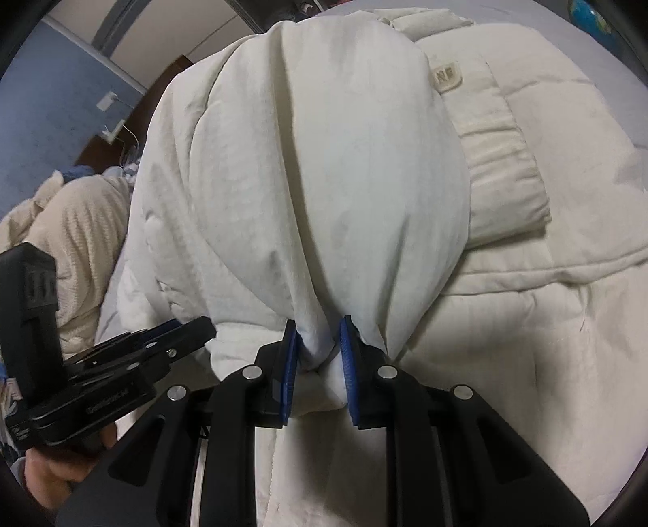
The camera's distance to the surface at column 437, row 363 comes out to 9.7 centimetres.
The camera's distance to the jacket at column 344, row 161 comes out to 9.7 centimetres.
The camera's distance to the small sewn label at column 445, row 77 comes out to 9.7 centimetres.
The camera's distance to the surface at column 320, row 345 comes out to 10.2 centimetres.
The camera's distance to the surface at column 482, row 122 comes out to 8.6 centimetres.
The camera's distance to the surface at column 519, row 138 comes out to 7.6 centimetres.
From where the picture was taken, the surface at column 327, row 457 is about 9.9 centimetres away.
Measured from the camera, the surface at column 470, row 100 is 9.1 centimetres away.
